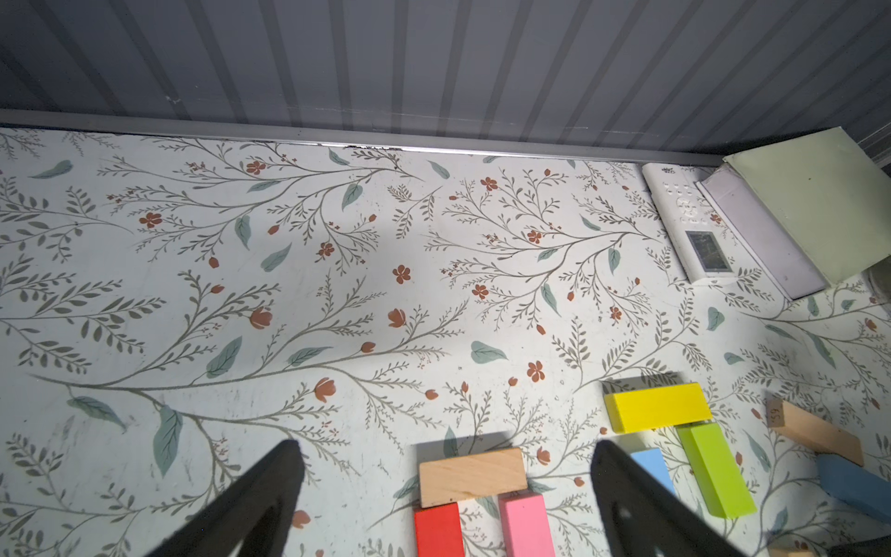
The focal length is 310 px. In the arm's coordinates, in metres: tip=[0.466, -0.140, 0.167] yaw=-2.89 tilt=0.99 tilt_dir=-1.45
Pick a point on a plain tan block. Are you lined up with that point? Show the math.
Plain tan block: pixel (484, 474)
Where the gripper would land if lowered straight down: (403, 459)
Offset right in the image ≈ 0.055 m
Offset up in the image ≈ -0.009 m
Image right, in the arm's axes = (cos(yaw), sin(yaw)) = (cos(-2.89), sin(-2.89)) = (-0.969, -0.249)
Image up, in the arm's axes = (-sin(yaw), cos(yaw)) = (0.249, -0.969)
Move = offset right * image right + offset up * image up = 0.055 * (-0.969, -0.249) + (-0.009) * (0.249, -0.969) = (-0.056, -0.005) m
New position = tip + move = (0.466, -0.140) + (-0.056, -0.005) = (0.410, -0.145) m
Length of the move = sqrt((-0.056)^2 + (-0.005)^2) = 0.056 m
Lined up (within 0.02 m)? 0.056 >= 0.02, so no
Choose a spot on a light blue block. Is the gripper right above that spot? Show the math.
Light blue block: pixel (651, 459)
Where the gripper would land if lowered straight down: (403, 459)
Offset right in the image ≈ 0.190 m
Offset up in the image ≈ 0.000 m
Image right, in the arm's axes = (cos(yaw), sin(yaw)) = (cos(-2.89), sin(-2.89)) = (-0.969, -0.249)
Image up, in the arm's axes = (-sin(yaw), cos(yaw)) = (0.249, -0.969)
Move = offset right * image right + offset up * image up = 0.190 * (-0.969, -0.249) + 0.000 * (0.249, -0.969) = (-0.184, -0.047) m
New position = tip + move = (0.466, -0.140) + (-0.184, -0.047) = (0.282, -0.187) m
Length of the move = sqrt((-0.184)^2 + (-0.047)^2) = 0.190 m
Lined up (within 0.02 m)? 0.190 >= 0.02, so no
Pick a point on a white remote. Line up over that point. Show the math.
White remote: pixel (685, 207)
Where the gripper would land if lowered straight down: (403, 459)
Offset right in the image ≈ 0.314 m
Offset up in the image ≈ 0.245 m
Image right, in the arm's axes = (cos(yaw), sin(yaw)) = (cos(-2.89), sin(-2.89)) = (-0.969, -0.249)
Image up, in the arm's axes = (-sin(yaw), cos(yaw)) = (0.249, -0.969)
Move = offset right * image right + offset up * image up = 0.314 * (-0.969, -0.249) + 0.245 * (0.249, -0.969) = (-0.243, -0.316) m
New position = tip + move = (0.466, -0.140) + (-0.243, -0.316) = (0.223, -0.456) m
Length of the move = sqrt((-0.243)^2 + (-0.316)^2) = 0.399 m
Lined up already (within 0.02 m)? 0.399 >= 0.02, so no
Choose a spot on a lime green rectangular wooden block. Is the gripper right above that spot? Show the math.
Lime green rectangular wooden block: pixel (719, 478)
Where the gripper would land if lowered straight down: (403, 459)
Offset right in the image ≈ 0.248 m
Offset up in the image ≈ -0.013 m
Image right, in the arm's axes = (cos(yaw), sin(yaw)) = (cos(-2.89), sin(-2.89)) = (-0.969, -0.249)
Image up, in the arm's axes = (-sin(yaw), cos(yaw)) = (0.249, -0.969)
Move = offset right * image right + offset up * image up = 0.248 * (-0.969, -0.249) + (-0.013) * (0.249, -0.969) = (-0.244, -0.049) m
New position = tip + move = (0.466, -0.140) + (-0.244, -0.049) = (0.222, -0.189) m
Length of the move = sqrt((-0.244)^2 + (-0.049)^2) = 0.249 m
Lined up (within 0.02 m)? 0.249 >= 0.02, so no
